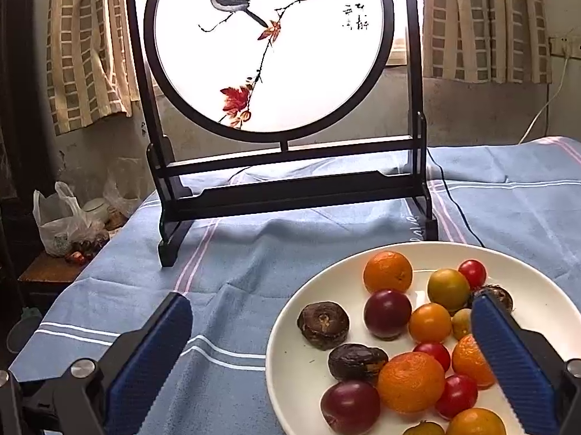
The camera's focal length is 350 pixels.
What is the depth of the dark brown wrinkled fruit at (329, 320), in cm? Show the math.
Actual size ≈ 3.9 cm
Endpoints: (304, 336), (345, 311)
Apparent size = √((345 − 304)² + (336 − 311)²) = 48 px
Distance = focal length × actual size ÷ apparent size = 350 × 3.9 ÷ 48 = 28.4 cm
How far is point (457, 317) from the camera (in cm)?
25.4
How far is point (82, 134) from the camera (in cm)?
113.5
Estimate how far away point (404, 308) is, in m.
0.262
